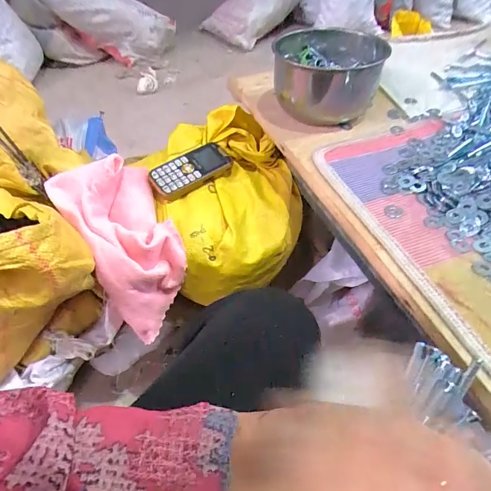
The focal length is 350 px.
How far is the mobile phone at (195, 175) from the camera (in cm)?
54.7
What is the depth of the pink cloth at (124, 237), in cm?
49.2
